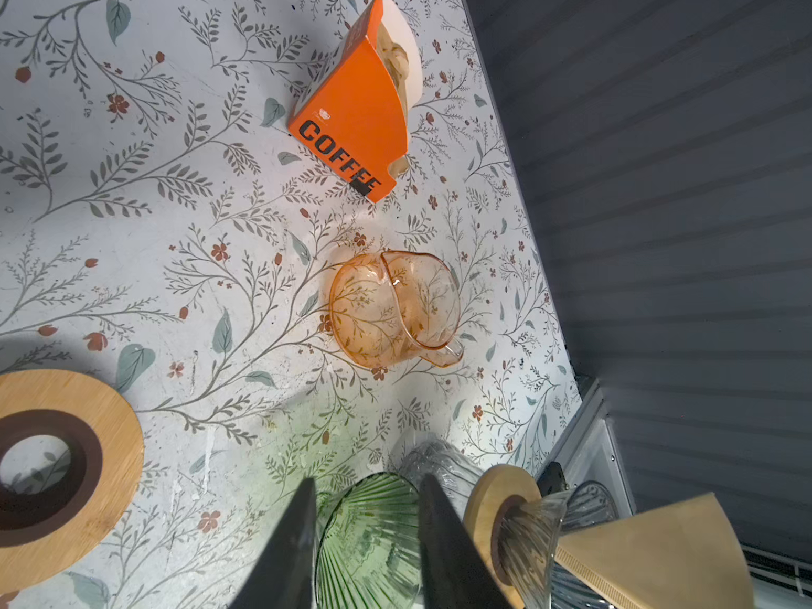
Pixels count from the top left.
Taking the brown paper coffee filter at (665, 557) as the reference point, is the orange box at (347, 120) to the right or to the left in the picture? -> left
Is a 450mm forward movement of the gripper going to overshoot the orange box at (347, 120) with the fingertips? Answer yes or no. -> yes
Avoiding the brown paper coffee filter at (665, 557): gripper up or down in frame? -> up
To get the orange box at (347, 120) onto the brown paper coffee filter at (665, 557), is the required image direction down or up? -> down
